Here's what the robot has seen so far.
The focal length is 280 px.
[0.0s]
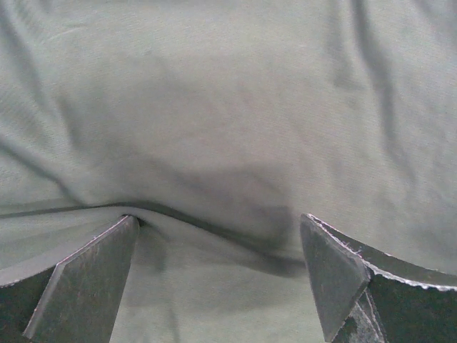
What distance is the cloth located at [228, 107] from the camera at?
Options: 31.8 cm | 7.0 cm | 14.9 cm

14.9 cm

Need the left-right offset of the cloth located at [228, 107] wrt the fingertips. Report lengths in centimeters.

right 0.6 cm

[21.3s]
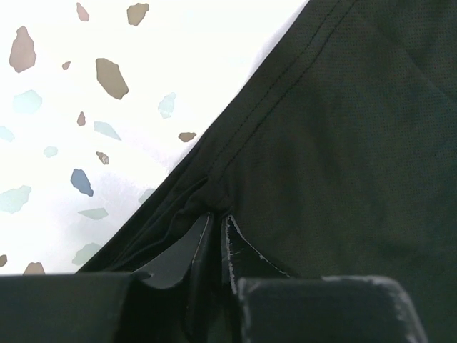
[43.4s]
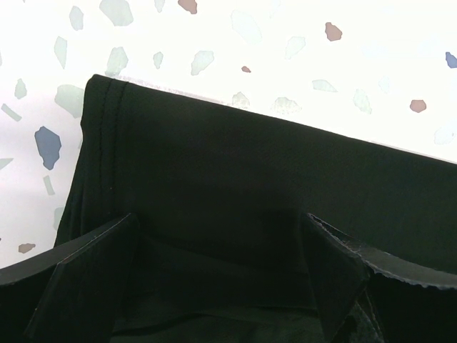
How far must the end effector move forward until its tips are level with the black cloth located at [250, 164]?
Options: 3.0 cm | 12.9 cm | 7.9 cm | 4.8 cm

3.0 cm

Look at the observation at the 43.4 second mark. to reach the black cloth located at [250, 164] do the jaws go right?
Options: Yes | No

Yes

